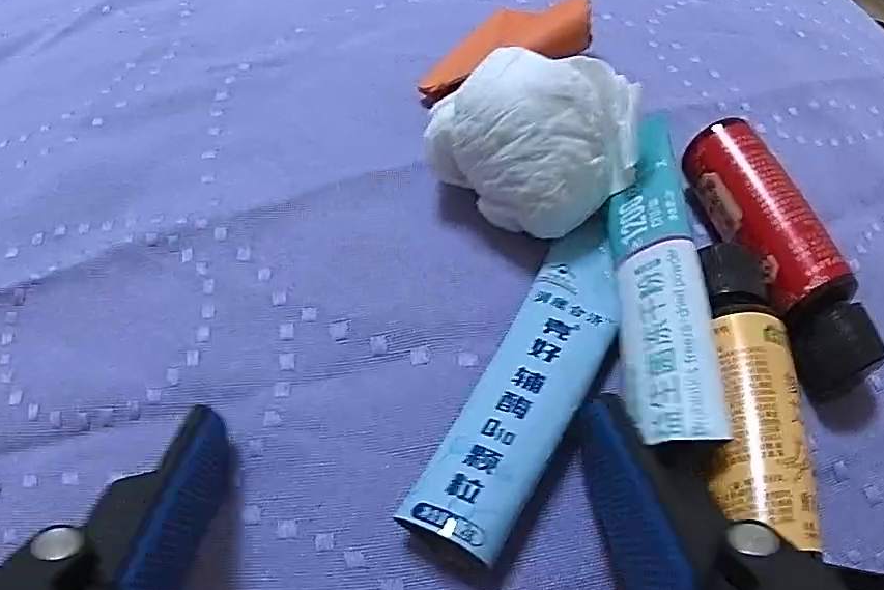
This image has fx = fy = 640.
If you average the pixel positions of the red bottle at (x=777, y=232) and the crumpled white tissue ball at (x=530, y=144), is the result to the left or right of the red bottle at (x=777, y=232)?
Left.
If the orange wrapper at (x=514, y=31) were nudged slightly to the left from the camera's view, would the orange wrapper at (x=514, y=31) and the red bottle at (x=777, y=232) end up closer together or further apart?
Further apart.
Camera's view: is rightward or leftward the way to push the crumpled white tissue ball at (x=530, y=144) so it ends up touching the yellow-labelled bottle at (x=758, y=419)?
Rightward.
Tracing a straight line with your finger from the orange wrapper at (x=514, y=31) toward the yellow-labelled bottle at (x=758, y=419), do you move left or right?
Right.
